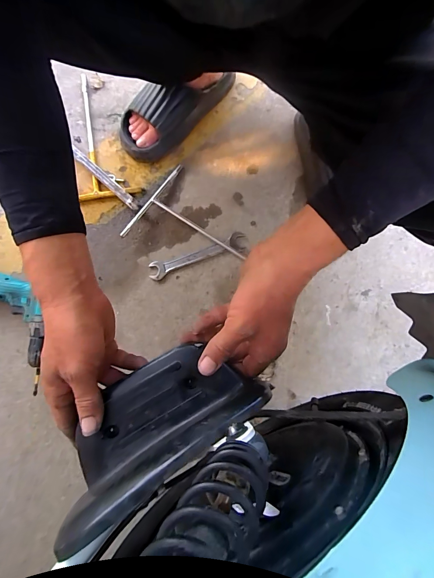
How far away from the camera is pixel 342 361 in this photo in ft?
1.840

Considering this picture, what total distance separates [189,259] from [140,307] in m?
0.127

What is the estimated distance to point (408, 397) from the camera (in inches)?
9.81

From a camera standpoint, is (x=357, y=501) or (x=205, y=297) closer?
(x=357, y=501)

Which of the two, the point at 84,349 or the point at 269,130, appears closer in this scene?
the point at 84,349

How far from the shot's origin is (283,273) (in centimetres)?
26.0

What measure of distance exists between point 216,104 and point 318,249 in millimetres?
543

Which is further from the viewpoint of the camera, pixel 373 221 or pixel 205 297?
pixel 205 297

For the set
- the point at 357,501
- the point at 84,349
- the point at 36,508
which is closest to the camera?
the point at 357,501

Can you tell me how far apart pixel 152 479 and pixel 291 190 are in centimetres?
55.6

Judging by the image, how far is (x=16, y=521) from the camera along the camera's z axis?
49.7 cm

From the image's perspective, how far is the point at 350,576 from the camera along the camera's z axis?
0.137 m

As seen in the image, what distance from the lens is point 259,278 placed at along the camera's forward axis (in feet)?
0.873

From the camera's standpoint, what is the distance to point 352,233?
0.252 m

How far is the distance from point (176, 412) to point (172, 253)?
0.360 m

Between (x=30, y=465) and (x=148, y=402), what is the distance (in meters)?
0.377

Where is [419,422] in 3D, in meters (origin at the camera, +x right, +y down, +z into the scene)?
(0.140, 0.092, 0.214)

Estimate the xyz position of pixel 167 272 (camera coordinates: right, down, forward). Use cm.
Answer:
(-9.4, -3.2, 58.6)

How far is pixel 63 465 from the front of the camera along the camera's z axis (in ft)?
1.694

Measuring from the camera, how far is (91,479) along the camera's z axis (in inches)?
11.32

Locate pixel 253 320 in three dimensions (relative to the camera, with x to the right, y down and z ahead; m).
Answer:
(0.032, 0.027, 0.266)

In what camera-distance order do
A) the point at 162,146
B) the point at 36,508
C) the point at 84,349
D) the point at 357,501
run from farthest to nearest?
the point at 162,146
the point at 36,508
the point at 84,349
the point at 357,501

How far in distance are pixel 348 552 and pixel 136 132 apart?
691 millimetres
